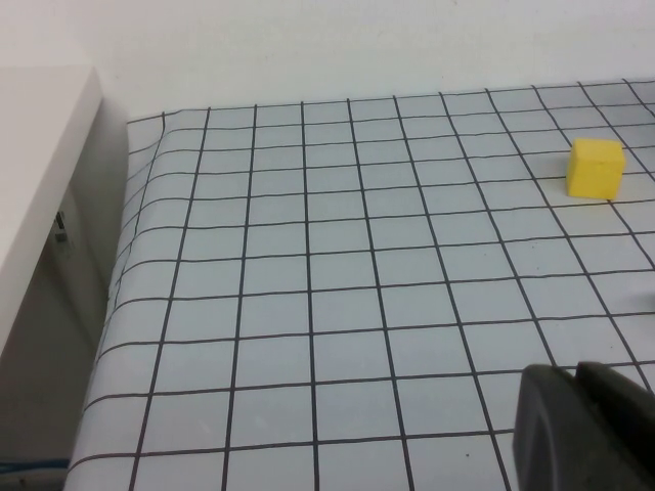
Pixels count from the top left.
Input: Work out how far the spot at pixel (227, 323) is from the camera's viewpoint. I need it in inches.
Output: Roughly 17.6 inches.
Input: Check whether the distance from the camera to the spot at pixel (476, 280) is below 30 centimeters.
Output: No.
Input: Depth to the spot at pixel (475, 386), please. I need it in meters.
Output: Roughly 0.396 meters.
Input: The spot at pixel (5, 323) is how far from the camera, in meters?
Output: Roughly 0.431 meters.
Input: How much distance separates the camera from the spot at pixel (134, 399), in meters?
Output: Roughly 0.398 meters.
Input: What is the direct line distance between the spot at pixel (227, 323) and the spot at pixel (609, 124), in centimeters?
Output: Roughly 45.8 centimeters.
